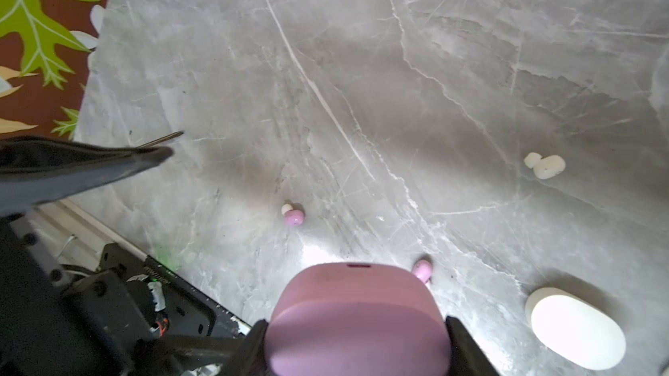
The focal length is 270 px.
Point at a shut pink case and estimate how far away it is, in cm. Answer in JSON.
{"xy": [357, 358], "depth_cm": 8.6}
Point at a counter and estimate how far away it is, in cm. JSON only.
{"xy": [424, 67], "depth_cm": 25.6}
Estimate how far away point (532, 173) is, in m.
0.228
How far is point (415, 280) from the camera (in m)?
0.097
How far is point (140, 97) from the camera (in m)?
0.373
